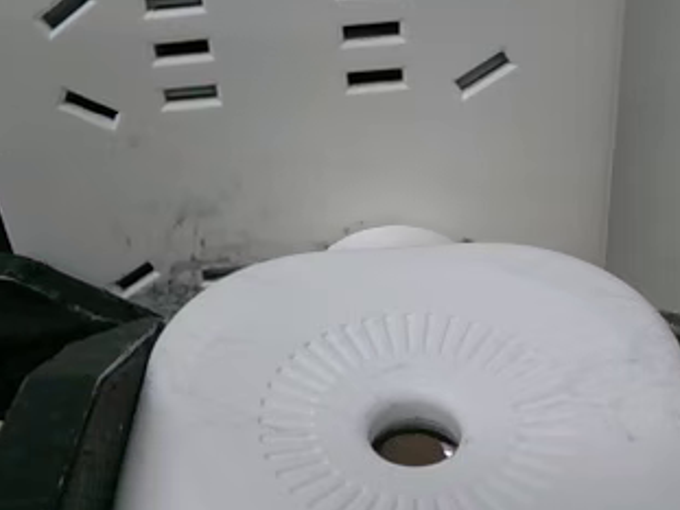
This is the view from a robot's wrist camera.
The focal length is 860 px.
Q: Pixel (646,508) or pixel (464,318), farther from camera? Return JSON.
A: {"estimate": "pixel (464,318)"}
Q: Pixel (313,1) or pixel (652,482), farther from camera? Return JSON.
A: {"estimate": "pixel (313,1)"}
Q: Checking: how far is pixel (285,320) from my camera right now, in centimetres? Return JSON.
A: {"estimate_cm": 9.3}
